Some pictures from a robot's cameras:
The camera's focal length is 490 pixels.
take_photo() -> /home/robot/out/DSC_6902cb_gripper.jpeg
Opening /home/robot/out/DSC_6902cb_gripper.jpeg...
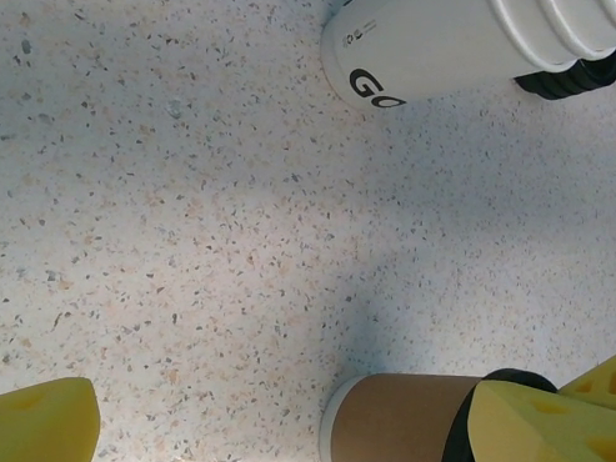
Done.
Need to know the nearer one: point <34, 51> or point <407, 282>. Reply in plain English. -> Of the two, point <34, 51> and point <407, 282>, the one nearest the camera is point <34, 51>.
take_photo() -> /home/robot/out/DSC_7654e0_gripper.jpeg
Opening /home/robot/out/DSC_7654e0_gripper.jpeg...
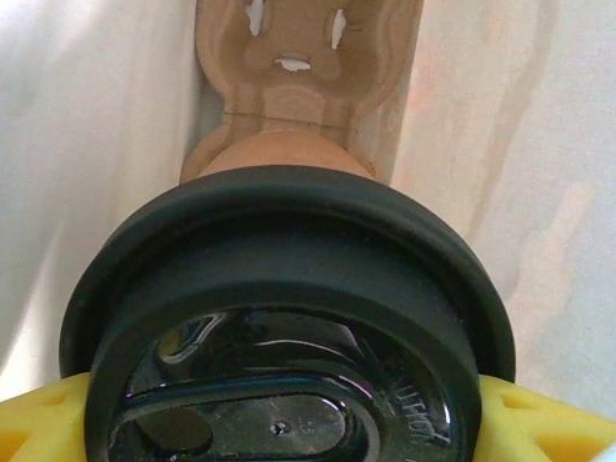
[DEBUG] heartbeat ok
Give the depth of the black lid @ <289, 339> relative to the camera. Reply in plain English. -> In this image, the depth of the black lid @ <289, 339> is roughly 0.074 meters.
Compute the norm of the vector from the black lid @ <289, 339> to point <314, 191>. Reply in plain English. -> A string stretched from the black lid @ <289, 339> to point <314, 191> would measure 0.023 meters.
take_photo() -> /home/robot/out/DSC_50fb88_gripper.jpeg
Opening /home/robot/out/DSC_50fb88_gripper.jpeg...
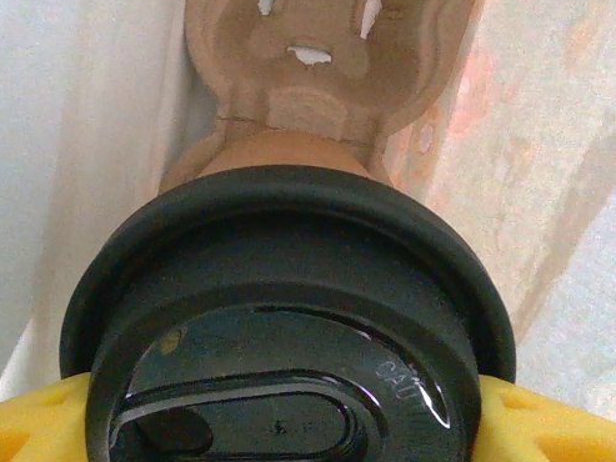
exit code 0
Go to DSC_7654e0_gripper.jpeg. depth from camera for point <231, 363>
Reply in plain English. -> In camera coordinates, point <231, 363> has a depth of 0.076 meters.
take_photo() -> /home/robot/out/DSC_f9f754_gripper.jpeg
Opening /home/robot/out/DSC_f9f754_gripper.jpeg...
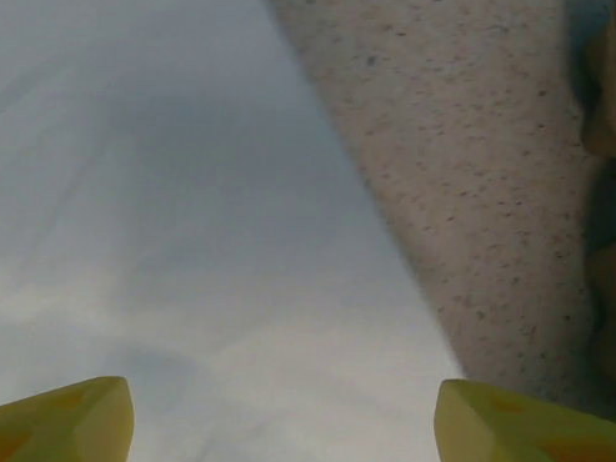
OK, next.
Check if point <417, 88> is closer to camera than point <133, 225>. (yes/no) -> no
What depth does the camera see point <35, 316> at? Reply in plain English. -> Point <35, 316> appears at a camera distance of 0.142 meters.
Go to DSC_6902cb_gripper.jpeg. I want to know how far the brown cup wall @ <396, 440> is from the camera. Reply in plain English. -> The camera's distance to the brown cup wall @ <396, 440> comes out to 0.209 meters.
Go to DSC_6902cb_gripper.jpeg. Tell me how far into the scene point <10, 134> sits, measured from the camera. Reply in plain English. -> Point <10, 134> appears at a camera distance of 0.174 meters.
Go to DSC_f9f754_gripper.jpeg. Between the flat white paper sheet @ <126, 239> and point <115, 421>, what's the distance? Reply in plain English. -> Between the flat white paper sheet @ <126, 239> and point <115, 421>, the distance is 0.077 meters.
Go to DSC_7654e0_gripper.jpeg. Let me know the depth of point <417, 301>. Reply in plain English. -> The depth of point <417, 301> is 0.074 meters.
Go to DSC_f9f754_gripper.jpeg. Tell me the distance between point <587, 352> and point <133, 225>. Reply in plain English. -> The estimated distance from point <133, 225> to point <587, 352> is 0.231 meters.
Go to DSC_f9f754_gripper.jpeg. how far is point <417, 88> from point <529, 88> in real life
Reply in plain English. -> The distance of point <529, 88> from point <417, 88> is about 0.064 meters.
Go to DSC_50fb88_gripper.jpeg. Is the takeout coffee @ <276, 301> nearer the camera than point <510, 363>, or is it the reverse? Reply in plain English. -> Between the takeout coffee @ <276, 301> and point <510, 363>, the one closer to the camera is the takeout coffee @ <276, 301>.
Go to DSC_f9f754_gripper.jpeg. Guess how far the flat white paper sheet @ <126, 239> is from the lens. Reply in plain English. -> The distance from the camera to the flat white paper sheet @ <126, 239> is 0.152 meters.
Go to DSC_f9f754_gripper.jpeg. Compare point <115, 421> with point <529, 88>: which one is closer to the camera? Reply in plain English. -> Measured from the camera, the closer of point <115, 421> and point <529, 88> is point <115, 421>.
